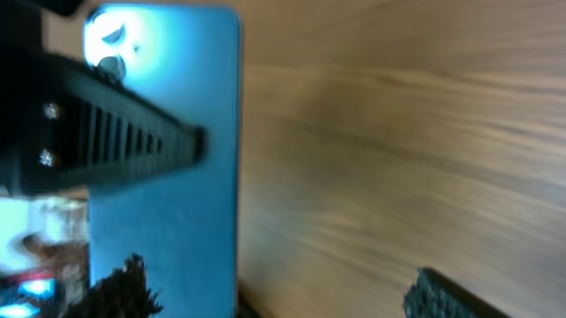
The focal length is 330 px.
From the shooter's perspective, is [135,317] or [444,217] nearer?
[135,317]

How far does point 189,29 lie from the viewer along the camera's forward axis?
0.506 feet

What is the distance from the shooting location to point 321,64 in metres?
0.407

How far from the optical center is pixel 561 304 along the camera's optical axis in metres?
0.214

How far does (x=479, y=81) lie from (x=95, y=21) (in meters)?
0.266

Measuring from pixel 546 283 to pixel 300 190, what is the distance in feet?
0.868

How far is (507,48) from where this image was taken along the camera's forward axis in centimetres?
24.5

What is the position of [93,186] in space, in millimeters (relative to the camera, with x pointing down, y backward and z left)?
(12, -142, 81)

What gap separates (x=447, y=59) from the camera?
28.2cm

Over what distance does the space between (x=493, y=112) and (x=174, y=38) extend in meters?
0.234

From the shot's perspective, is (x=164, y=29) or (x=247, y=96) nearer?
(x=164, y=29)

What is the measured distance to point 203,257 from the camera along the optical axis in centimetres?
16.6

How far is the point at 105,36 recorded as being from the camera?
0.504ft

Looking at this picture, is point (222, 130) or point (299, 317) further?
point (299, 317)

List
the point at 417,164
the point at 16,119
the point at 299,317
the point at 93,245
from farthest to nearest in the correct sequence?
the point at 299,317, the point at 417,164, the point at 93,245, the point at 16,119

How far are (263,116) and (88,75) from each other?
1.222 ft

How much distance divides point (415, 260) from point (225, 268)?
0.202 metres

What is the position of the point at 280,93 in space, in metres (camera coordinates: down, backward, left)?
(-0.093, -0.470, 0.003)

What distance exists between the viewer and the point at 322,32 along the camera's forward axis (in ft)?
1.337

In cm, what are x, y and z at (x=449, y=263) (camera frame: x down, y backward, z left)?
(8.8, -27.4, -14.0)

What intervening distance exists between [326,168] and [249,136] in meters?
0.184

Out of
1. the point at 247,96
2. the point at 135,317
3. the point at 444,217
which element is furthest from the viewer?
the point at 247,96

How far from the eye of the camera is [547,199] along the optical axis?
0.222m
